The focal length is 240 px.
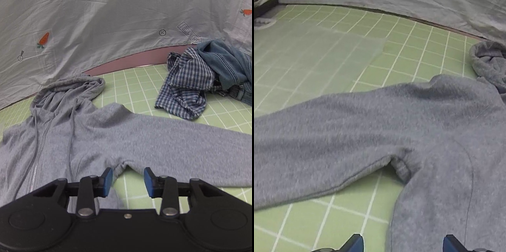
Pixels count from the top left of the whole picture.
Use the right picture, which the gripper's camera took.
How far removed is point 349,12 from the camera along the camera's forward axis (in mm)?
527

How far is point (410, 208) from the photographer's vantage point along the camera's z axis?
0.732 feet

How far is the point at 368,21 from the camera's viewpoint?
19.95 inches

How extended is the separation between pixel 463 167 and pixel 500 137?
90 millimetres

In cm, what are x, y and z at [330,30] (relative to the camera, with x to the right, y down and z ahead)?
(-10.0, -19.7, 46.2)

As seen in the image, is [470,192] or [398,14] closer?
[470,192]

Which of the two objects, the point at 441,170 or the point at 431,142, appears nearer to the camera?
the point at 441,170

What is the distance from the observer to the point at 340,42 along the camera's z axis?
43.4cm

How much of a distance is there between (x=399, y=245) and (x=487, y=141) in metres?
0.17

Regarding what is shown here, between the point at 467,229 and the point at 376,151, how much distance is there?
0.418 feet

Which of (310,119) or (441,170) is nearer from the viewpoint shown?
(441,170)

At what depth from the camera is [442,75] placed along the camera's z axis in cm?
34.1

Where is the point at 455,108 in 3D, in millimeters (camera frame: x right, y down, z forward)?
(100, -26, 317)

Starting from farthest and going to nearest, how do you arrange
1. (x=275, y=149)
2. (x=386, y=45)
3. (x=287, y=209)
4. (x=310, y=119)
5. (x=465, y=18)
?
(x=465, y=18)
(x=386, y=45)
(x=310, y=119)
(x=275, y=149)
(x=287, y=209)

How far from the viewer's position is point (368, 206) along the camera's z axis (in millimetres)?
237

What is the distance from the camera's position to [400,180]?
0.26 m

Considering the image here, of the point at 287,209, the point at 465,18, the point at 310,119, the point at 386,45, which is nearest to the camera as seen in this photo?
the point at 287,209

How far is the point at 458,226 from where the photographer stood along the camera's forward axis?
0.708 ft

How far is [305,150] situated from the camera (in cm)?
26.9

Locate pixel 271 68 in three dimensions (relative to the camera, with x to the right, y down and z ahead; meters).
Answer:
(-0.180, -0.104, 0.372)

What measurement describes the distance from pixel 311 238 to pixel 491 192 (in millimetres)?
199

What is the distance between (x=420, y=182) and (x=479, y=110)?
0.15 meters

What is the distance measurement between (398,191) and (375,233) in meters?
0.05
